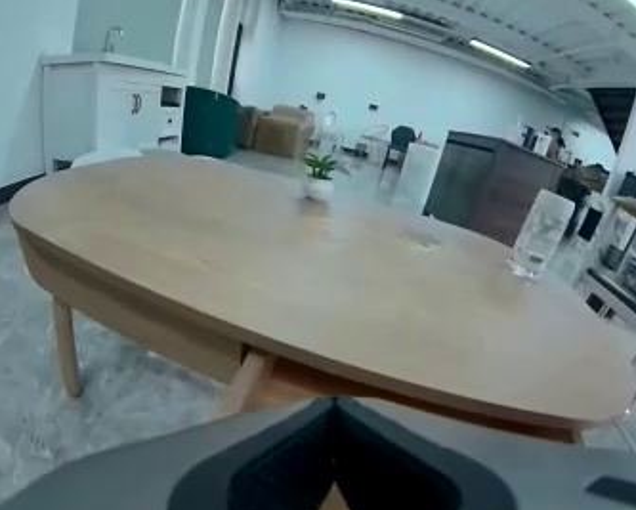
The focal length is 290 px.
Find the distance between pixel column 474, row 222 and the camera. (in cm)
146.3
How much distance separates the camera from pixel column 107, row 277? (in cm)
23.3
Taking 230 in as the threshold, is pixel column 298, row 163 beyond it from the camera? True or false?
false
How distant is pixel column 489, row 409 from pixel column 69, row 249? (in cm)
40.7
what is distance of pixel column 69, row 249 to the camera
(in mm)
242
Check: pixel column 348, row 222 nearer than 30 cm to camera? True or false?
false
